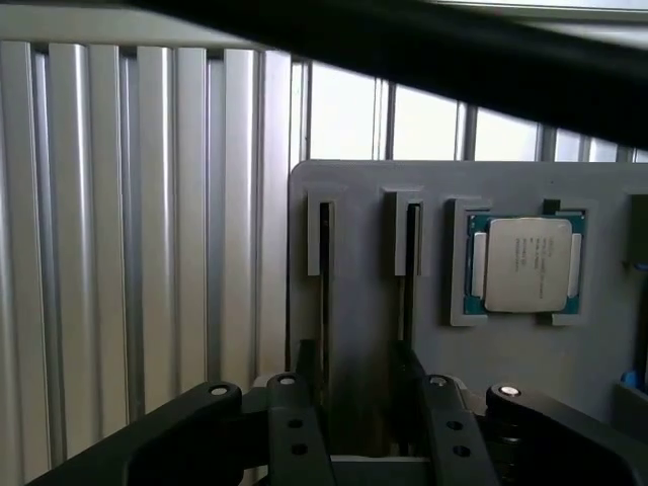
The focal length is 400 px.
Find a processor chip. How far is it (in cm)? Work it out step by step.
Position in the image: (530, 248)
Edges: (527, 218), (527, 312)
Span in the image = 312 - 218 = 94 px
Physical span ≈ 4.3 cm
Depth = focal length · physical span / span in the image = 400 · 4.3 / 94 = 18.3 cm
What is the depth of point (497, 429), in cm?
9.6
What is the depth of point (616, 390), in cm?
19.7
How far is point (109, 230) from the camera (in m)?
0.192
